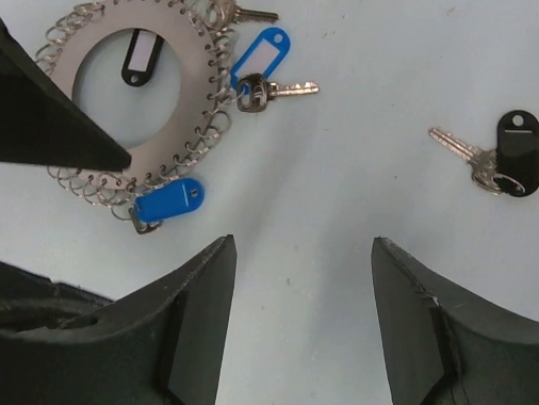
Q: Would pulling the black tag near [142, 57] to the left bring it closer to the centre of the photo? Return JSON.
A: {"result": "no"}
Q: Annotating this image, I draw a line starting at the black tag near [142, 57] and ending at the gripper. Does it head left or right? Return JSON.
A: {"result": "right"}
Q: To set a block down between the solid blue tag near [168, 201] and the loose black-tagged key near [518, 151] in the image, which side of the loose black-tagged key near [518, 151] should it go on, right or left? Return JSON.
A: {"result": "left"}
Q: Printed on a clear overhead transparency and flipped over, which side of the blue loop-tagged key near [262, 57] would the loose black-tagged key near [518, 151] show up on, left or right? Return JSON.
A: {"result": "left"}
